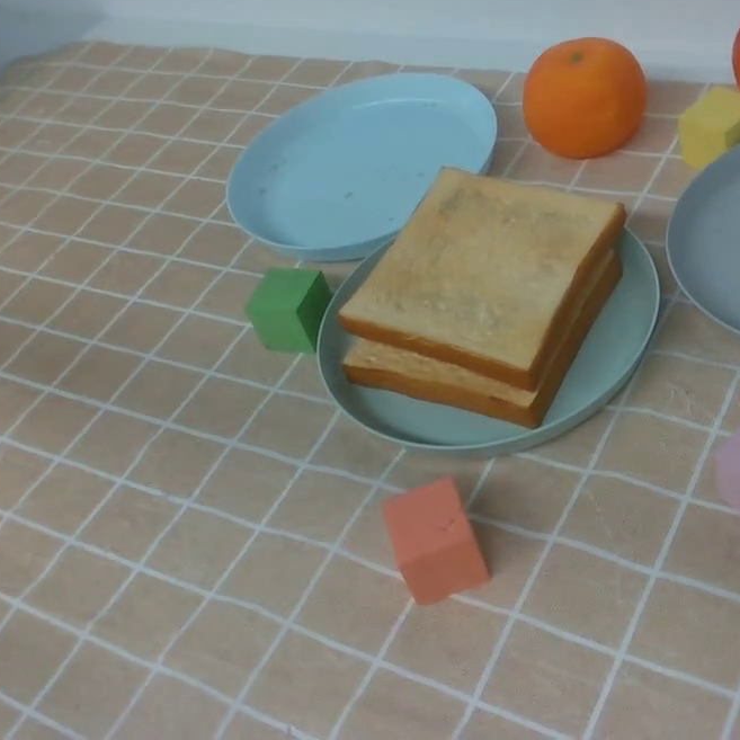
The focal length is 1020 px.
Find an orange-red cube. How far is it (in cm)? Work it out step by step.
Location: (429, 529)
Edge pixels: (412, 490), (452, 593)
Size in pixels = sqrt((452 - 412)^2 + (593 - 490)^2) = 110 px
Real size: about 4.8 cm
Depth = focal length * real size / size in pixels = 1020 * 4.8 / 110 = 44.5 cm
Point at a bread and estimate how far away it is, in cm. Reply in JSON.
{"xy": [464, 299], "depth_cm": 51.8}
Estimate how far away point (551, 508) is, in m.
0.468
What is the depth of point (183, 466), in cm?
54.3
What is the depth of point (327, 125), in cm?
73.6
